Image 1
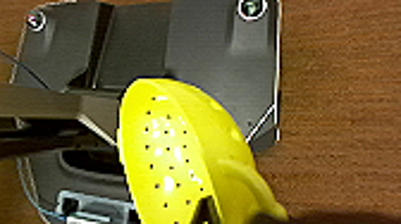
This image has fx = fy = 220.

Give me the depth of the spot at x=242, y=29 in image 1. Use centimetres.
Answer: 42.8 centimetres.
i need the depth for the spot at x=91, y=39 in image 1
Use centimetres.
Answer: 51.9 centimetres.
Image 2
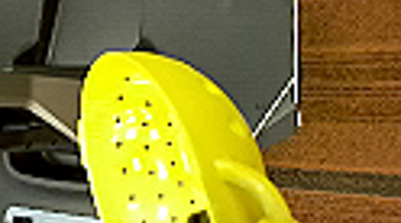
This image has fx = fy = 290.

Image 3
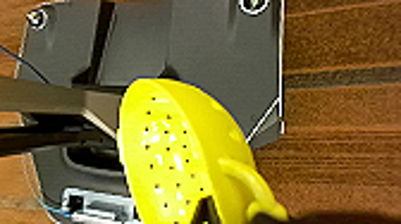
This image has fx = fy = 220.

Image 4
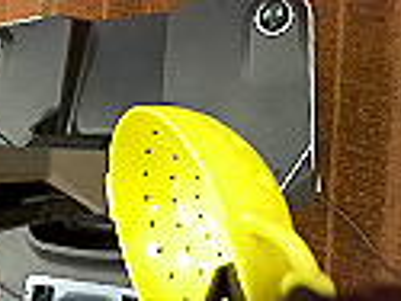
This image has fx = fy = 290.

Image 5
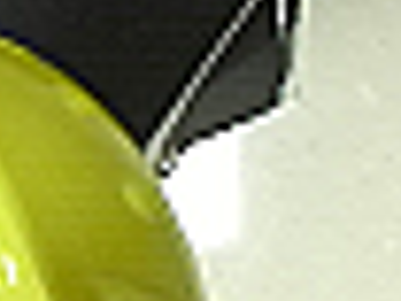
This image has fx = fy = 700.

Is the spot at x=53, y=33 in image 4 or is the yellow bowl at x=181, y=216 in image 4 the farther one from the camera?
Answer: The spot at x=53, y=33 in image 4.
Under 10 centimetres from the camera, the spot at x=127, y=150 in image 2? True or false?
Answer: False.
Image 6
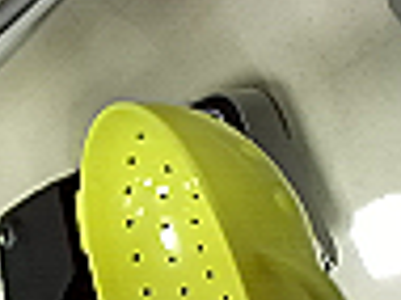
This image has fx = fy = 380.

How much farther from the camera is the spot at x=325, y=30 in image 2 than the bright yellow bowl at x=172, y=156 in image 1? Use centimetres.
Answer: 45.2 centimetres.
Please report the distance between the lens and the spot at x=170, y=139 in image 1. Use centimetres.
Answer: 21.5 centimetres.
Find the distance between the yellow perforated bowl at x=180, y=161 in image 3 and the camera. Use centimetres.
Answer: 17.9 centimetres.
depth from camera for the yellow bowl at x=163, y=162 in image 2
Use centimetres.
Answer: 20.0 centimetres.
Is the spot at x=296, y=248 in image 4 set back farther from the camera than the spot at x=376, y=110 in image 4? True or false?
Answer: False.
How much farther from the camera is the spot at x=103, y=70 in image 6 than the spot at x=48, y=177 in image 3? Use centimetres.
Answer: 59.2 centimetres.
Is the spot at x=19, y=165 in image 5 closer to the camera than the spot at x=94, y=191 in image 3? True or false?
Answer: True.
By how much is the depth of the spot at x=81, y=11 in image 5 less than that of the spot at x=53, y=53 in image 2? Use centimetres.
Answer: 12.9 centimetres.
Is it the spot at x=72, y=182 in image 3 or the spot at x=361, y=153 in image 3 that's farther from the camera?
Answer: The spot at x=361, y=153 in image 3.
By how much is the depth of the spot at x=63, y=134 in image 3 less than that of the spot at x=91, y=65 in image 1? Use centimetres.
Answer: 21.2 centimetres.
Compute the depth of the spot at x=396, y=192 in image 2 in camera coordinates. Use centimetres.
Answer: 64.7 centimetres.
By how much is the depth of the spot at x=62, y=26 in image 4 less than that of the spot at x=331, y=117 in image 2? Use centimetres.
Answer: 12.0 centimetres.
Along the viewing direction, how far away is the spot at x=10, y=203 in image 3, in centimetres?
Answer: 92.3 centimetres.
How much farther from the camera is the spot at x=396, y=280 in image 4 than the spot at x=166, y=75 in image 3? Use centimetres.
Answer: 15.2 centimetres.
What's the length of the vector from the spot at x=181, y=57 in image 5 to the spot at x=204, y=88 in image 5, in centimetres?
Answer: 2.4 centimetres.
